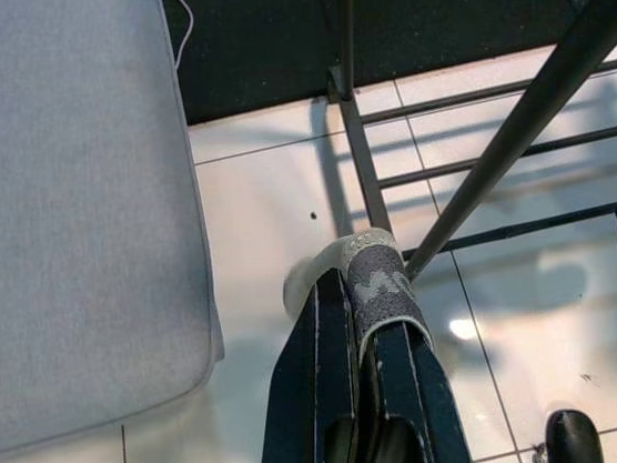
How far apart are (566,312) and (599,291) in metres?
0.064

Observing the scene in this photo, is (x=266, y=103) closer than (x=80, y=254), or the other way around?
(x=80, y=254)

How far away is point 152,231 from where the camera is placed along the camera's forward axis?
1.250ft

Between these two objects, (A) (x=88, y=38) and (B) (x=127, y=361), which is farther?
(A) (x=88, y=38)

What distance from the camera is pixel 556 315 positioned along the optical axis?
2.207 ft

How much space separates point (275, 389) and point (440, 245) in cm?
35.9

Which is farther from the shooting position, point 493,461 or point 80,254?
point 493,461

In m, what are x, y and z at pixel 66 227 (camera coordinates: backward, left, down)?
(-0.384, 0.204, -0.004)

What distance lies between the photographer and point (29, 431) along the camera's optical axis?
13.68 inches

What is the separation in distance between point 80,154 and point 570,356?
687 mm

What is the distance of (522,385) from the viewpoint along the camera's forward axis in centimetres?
64.6

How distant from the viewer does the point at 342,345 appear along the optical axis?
0.255 ft

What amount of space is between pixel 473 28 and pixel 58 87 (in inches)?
29.71

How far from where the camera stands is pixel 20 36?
458mm

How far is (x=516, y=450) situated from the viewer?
2.040 ft

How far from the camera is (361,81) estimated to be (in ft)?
2.754

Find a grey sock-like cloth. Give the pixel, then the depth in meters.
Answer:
[381, 288], 0.087 meters

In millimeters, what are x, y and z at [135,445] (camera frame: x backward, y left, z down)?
(-668, 251, 311)
